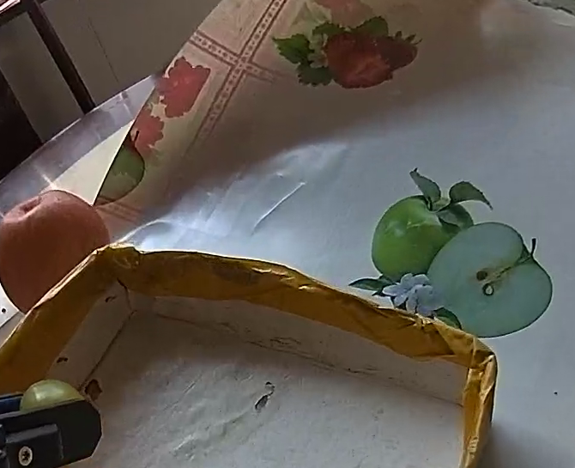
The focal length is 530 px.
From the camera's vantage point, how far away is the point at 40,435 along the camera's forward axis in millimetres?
123

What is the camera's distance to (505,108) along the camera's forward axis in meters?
0.285

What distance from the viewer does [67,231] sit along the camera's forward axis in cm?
26.9

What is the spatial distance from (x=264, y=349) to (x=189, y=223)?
112 millimetres

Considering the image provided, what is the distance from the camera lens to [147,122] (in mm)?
334

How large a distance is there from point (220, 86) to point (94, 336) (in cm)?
18.8

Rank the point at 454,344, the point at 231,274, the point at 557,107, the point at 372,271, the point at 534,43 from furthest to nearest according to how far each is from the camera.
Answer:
1. the point at 534,43
2. the point at 557,107
3. the point at 372,271
4. the point at 231,274
5. the point at 454,344

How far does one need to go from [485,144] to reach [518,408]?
147 mm

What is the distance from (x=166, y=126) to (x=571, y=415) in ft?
0.938

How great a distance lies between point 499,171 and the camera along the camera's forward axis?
0.260m

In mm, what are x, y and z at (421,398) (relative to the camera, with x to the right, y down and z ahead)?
(53, 62, 193)

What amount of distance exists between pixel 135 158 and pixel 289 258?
0.136 metres

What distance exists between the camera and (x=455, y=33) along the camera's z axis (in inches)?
13.22

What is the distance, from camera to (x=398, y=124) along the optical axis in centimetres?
30.3

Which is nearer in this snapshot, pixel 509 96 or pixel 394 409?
pixel 394 409

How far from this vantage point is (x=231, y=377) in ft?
0.729

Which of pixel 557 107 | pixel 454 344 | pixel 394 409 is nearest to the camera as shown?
pixel 454 344

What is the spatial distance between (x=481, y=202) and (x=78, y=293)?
198mm

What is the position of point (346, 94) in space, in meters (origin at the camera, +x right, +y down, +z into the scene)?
(0.037, -0.092, 0.333)

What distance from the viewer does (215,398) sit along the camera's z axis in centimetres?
21.6

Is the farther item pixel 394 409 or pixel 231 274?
pixel 231 274

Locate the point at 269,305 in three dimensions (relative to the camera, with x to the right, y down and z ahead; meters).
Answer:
(-0.007, 0.029, 0.218)
